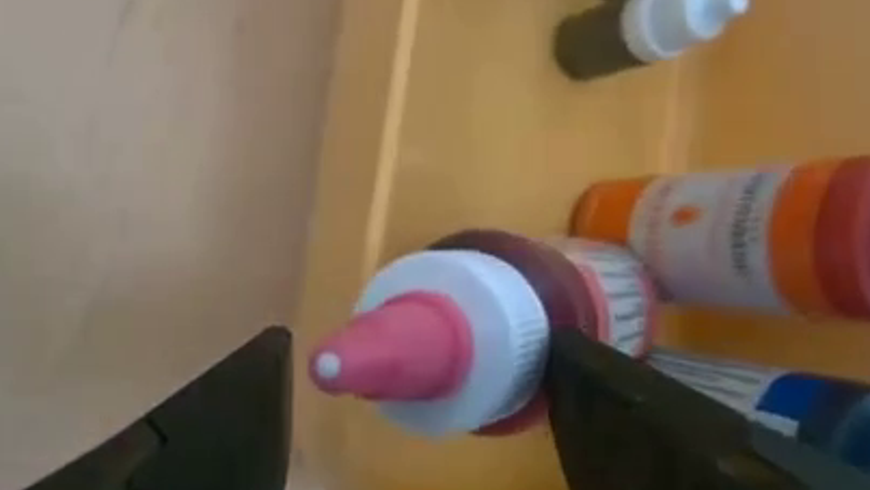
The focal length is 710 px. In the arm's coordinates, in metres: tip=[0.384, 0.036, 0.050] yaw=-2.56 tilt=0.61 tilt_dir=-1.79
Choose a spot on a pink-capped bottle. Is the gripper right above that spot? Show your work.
Pink-capped bottle: pixel (454, 344)
Spot straight below the gripper: (410, 372)
Offset right in the image ≈ -0.003 m
Offset up in the image ≈ 0.006 m
Image right, in the arm's axes = (cos(yaw), sin(yaw)) = (cos(-2.56), sin(-2.56)) = (-0.836, -0.549)
Image up, in the arm's axes = (-sin(yaw), cos(yaw)) = (0.549, -0.836)
Move = offset right * image right + offset up * image up = -0.003 * (-0.836, -0.549) + 0.006 * (0.549, -0.836) = (0.006, -0.003) m
New position = tip + move = (0.384, 0.036) + (0.006, -0.003) = (0.390, 0.033) m
Length of the move = sqrt(0.006^2 + (-0.003)^2) = 0.007 m
Lined up (within 0.02 m)? 0.007 < 0.02, so yes
